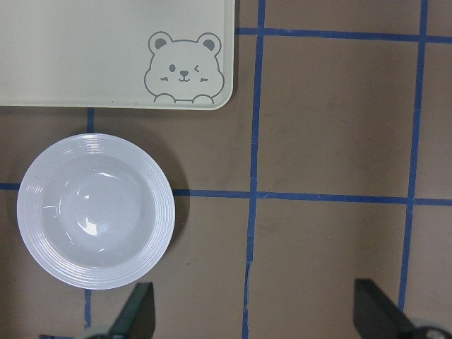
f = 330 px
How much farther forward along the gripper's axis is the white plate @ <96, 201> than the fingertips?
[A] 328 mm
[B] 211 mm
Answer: A
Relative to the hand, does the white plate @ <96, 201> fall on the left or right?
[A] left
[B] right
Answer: A
